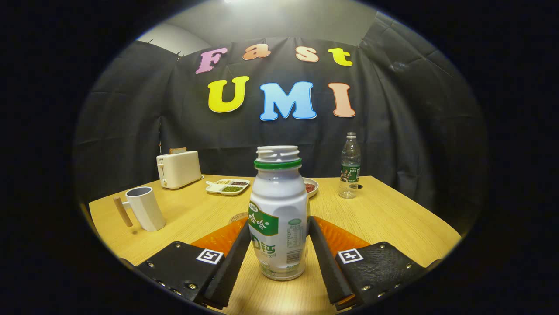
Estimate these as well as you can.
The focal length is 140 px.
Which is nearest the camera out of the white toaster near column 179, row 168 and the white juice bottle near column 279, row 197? The white juice bottle
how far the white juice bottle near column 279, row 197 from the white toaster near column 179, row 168 681 mm
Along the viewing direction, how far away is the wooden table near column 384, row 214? 285 mm
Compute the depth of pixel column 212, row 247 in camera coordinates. 77 mm
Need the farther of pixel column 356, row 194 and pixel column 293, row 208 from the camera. Pixel column 356, row 194
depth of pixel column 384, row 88 737 mm
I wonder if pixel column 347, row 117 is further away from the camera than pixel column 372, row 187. Yes
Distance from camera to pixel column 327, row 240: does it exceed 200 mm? No
